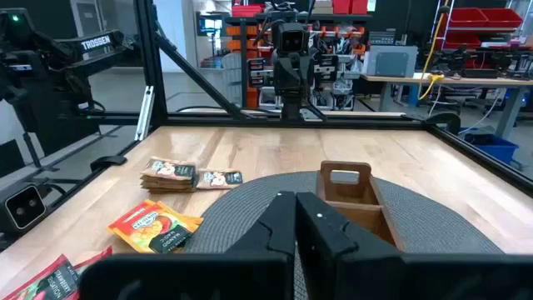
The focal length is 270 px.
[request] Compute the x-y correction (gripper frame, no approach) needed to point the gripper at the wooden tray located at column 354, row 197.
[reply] Right by 4.4 in, down by 5.7 in.
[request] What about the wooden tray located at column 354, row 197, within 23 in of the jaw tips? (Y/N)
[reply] Y.
